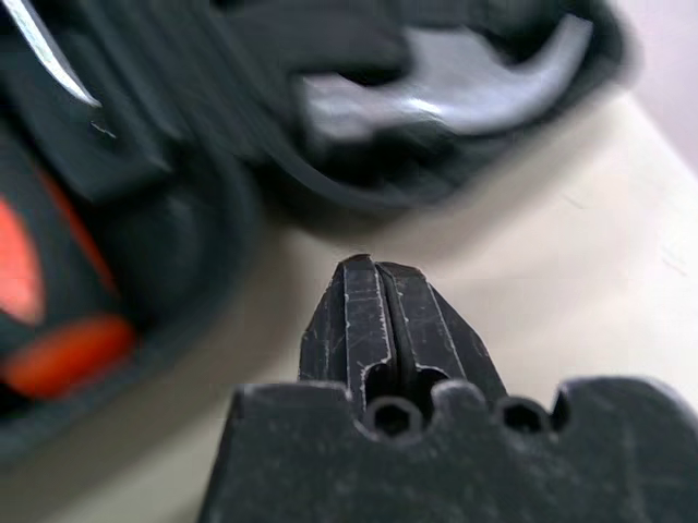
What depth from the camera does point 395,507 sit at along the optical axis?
0.139 ft

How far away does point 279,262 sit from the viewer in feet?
0.374

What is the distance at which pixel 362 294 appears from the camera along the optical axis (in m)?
0.079

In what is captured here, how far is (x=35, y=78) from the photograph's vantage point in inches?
4.13

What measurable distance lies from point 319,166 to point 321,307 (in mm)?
47

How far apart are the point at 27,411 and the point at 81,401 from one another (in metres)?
0.011

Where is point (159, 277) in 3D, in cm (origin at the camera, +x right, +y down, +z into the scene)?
(-4.3, 0.4, 10.0)

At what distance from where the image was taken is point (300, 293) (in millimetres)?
111

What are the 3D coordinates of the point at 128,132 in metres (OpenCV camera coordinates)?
(-0.053, -0.031, 0.104)

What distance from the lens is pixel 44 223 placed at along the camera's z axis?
0.091 metres

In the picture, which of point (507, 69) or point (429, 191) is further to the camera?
point (507, 69)

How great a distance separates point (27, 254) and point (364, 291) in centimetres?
6.7

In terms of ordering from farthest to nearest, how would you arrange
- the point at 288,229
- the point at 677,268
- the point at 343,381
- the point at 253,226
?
the point at 677,268 → the point at 288,229 → the point at 253,226 → the point at 343,381

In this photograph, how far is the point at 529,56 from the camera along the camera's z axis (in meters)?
0.144

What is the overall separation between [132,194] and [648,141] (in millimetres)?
196

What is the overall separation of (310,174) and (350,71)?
1.57 inches

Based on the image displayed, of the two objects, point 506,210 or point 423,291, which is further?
point 506,210

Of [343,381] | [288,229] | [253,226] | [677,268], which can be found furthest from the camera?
[677,268]

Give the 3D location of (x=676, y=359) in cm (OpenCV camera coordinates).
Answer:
(11.0, 3.3, 14.0)

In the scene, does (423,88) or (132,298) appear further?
(423,88)

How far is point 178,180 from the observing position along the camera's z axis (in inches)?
4.14

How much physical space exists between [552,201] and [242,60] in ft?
0.364

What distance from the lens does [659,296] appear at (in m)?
0.147
